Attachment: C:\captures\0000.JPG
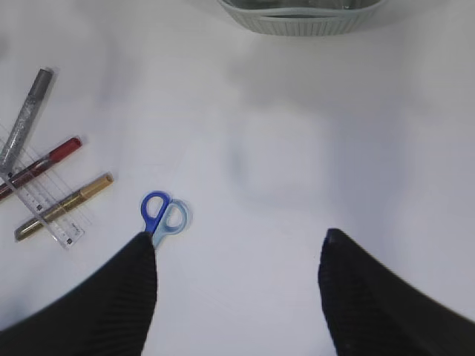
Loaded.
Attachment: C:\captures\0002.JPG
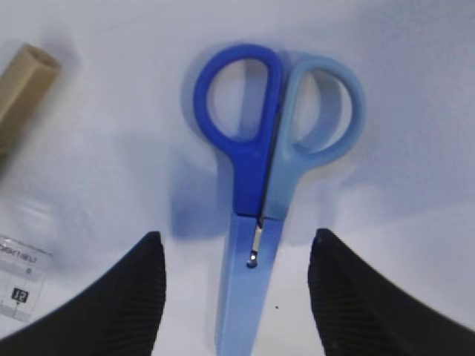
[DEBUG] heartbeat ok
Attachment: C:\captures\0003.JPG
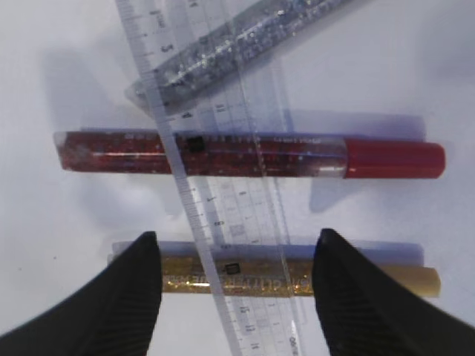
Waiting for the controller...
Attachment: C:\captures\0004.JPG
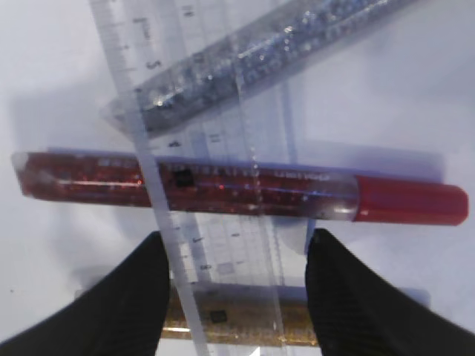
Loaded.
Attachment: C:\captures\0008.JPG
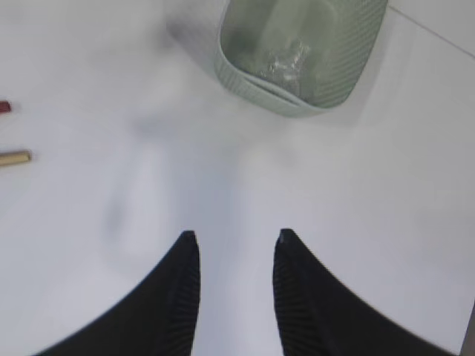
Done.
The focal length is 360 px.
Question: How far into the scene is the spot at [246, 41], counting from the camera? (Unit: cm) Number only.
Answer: 44.8

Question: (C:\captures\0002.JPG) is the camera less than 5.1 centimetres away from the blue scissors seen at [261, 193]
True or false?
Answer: false

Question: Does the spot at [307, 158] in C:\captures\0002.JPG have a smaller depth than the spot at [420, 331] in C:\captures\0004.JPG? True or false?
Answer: false

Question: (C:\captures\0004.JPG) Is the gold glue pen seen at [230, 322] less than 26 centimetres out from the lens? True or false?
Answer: true

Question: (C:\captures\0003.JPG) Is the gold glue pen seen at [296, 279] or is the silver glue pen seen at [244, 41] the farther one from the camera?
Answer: gold glue pen

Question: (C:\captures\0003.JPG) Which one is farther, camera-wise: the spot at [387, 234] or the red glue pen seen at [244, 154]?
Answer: spot at [387, 234]

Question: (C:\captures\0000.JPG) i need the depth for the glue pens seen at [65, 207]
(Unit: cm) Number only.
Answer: 39.6

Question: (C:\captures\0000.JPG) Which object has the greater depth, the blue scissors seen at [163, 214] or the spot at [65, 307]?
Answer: blue scissors seen at [163, 214]

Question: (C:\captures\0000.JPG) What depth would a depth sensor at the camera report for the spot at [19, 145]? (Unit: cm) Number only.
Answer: 41.1

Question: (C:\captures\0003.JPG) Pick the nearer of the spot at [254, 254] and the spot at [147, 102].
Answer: spot at [147, 102]

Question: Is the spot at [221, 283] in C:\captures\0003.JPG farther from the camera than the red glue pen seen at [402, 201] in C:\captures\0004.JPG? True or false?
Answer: true

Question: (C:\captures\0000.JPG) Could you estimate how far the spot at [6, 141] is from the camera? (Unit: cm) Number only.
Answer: 40.9

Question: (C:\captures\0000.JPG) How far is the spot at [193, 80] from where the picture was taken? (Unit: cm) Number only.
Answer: 38.2

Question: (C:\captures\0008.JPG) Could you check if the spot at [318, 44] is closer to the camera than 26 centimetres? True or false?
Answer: false

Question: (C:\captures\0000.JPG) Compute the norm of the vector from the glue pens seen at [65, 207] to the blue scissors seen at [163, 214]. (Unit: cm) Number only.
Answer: 11.0

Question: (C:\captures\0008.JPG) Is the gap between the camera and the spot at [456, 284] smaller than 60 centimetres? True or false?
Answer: true

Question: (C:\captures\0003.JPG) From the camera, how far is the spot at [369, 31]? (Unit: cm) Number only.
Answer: 11.9

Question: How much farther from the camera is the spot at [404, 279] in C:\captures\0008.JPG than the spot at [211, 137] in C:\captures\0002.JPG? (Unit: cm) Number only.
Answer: 33.5

